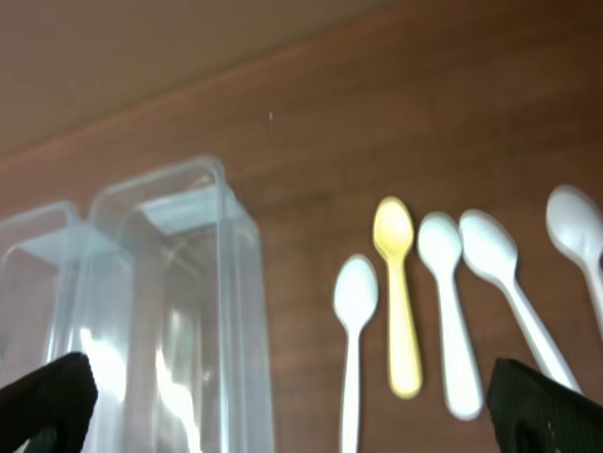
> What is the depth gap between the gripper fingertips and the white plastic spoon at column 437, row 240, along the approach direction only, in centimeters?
About 23.1 centimeters along the axis.
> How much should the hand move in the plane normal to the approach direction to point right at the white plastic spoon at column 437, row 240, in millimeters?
Move the gripper 121 millimeters right and 81 millimeters down.
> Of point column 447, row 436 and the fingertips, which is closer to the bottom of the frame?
Point column 447, row 436 is closer to the bottom edge than the fingertips.
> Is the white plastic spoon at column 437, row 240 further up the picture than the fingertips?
Yes.
